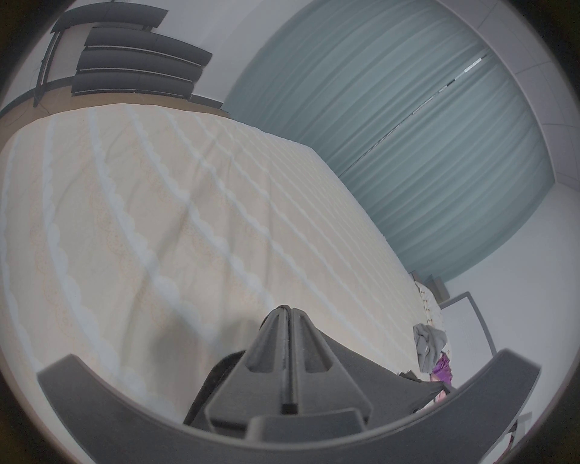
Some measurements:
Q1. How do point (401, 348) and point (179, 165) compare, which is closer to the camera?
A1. point (179, 165)

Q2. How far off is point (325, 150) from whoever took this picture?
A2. about 1394 millimeters

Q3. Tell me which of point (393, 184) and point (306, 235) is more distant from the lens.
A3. point (393, 184)

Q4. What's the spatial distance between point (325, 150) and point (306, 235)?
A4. about 1371 millimeters

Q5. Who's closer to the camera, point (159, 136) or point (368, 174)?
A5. point (159, 136)

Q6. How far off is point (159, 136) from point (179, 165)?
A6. about 80 millimeters

